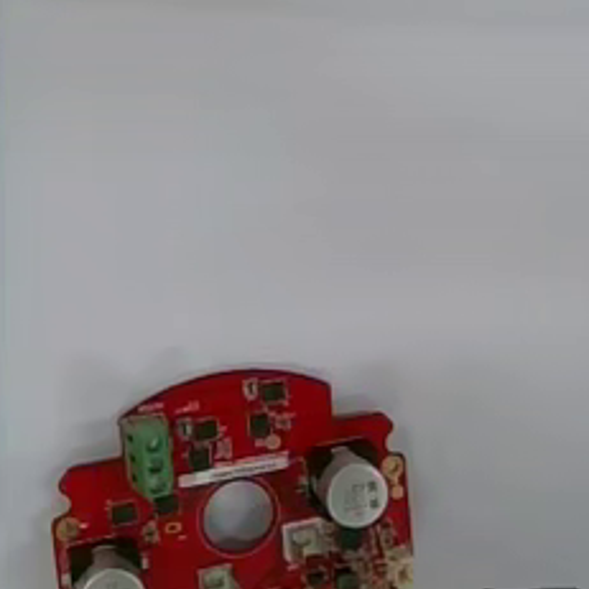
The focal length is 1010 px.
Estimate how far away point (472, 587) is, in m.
0.284
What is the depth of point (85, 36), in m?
0.225
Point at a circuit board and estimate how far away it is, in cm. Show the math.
Position in the image: (246, 541)
Edge pixels: (58, 564), (408, 529)
Size in the image = sqrt((408 - 58)^2 + (564 - 529)^2) = 352 px
True size ≈ 9.0 cm
Distance from the camera = focal length * true size / size in the image = 1010 * 9.0 / 352 = 25.8 cm
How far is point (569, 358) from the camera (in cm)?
27.7
